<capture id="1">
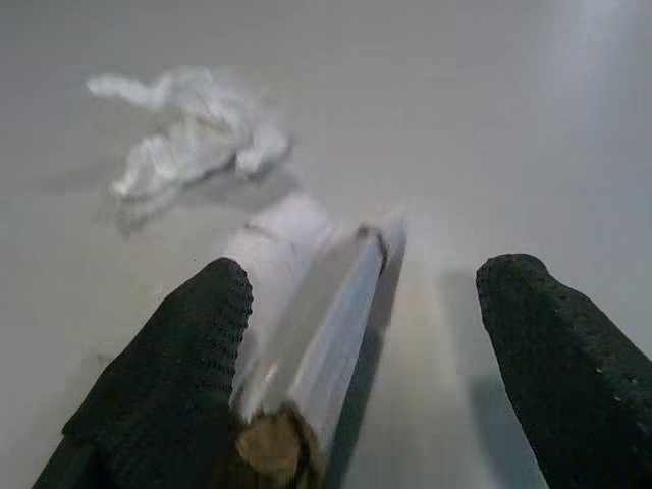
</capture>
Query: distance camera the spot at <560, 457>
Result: 69 mm
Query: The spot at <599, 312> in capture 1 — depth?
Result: 71 mm
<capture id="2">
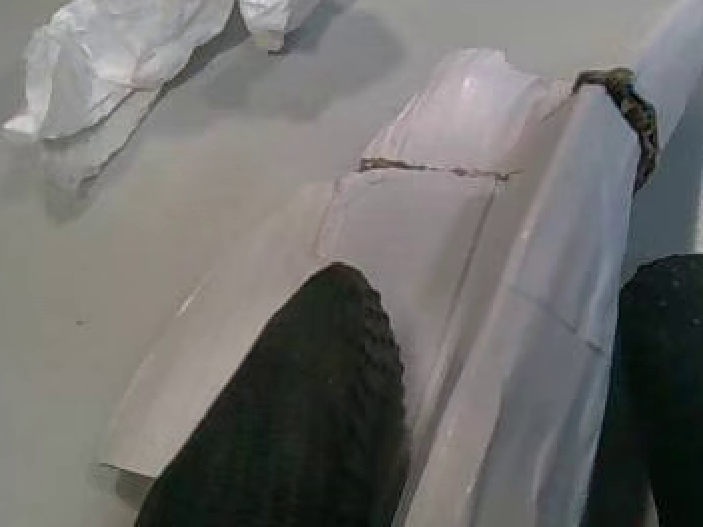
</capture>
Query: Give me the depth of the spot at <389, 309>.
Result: 101 mm
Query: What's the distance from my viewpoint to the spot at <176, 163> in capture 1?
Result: 176 mm
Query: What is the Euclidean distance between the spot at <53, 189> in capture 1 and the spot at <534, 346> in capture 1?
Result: 207 mm
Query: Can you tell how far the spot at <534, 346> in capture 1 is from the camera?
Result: 76 mm
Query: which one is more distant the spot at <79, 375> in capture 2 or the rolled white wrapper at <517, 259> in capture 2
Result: The spot at <79, 375> in capture 2
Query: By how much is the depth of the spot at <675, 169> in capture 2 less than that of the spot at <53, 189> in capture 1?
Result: 77 mm
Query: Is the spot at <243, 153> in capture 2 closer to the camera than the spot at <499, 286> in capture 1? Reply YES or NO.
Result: NO
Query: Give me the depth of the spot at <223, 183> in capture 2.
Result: 150 mm
